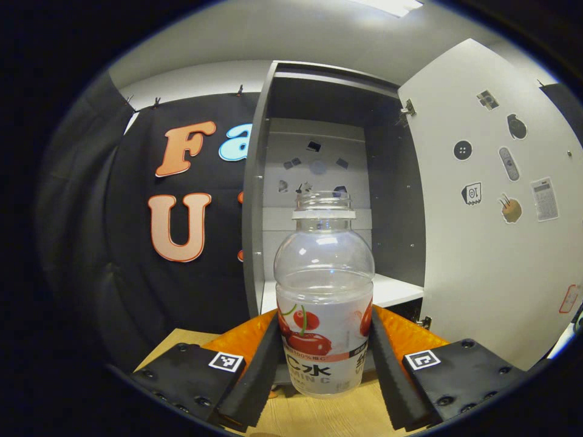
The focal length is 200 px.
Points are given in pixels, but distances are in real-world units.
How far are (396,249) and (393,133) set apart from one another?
1.235ft

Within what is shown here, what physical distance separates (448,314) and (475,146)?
1.144ft

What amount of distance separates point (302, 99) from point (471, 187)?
513 mm

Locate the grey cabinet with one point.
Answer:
(325,181)

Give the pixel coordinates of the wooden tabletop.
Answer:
[313, 419]

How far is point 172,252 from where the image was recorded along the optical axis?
688 millimetres

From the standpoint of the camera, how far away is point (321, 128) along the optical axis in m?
0.65

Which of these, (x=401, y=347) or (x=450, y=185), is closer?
(x=401, y=347)

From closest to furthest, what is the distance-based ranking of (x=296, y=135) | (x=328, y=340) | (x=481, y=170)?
1. (x=328, y=340)
2. (x=481, y=170)
3. (x=296, y=135)

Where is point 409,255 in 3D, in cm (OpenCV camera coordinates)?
(27.8, 10.1, 39.3)

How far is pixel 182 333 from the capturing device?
0.61 m

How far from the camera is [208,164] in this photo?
760 mm

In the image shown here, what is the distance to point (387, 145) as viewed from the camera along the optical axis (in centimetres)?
49.0

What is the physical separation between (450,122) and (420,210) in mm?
231

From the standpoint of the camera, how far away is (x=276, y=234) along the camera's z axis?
22.55 inches

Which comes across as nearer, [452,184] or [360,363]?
[360,363]

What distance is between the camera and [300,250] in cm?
10.5

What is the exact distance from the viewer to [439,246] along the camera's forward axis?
0.941 ft

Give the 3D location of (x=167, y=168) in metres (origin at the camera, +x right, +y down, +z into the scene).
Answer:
(-0.581, -0.257, 0.739)
